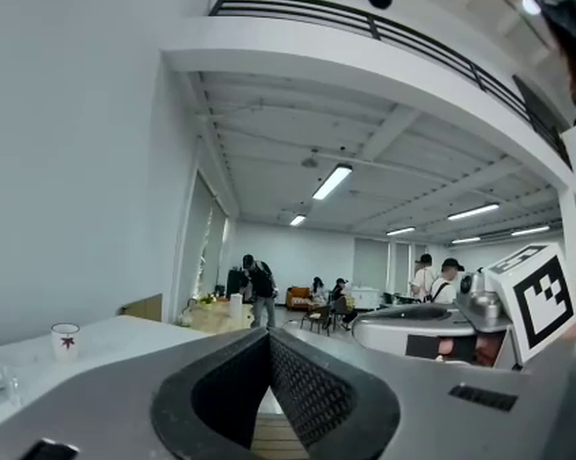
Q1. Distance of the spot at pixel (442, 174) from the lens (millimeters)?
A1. Approx. 2865 millimeters.

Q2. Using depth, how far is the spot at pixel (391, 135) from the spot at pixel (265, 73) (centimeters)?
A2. Approx. 140.5 centimeters.

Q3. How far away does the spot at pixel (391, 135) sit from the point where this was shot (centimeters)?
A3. Approx. 193.7 centimeters.

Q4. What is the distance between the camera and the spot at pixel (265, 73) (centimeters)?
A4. Approx. 124.7 centimeters.

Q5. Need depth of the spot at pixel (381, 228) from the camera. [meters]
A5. Approx. 4.934 meters.

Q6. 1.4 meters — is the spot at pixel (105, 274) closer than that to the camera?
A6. Yes.

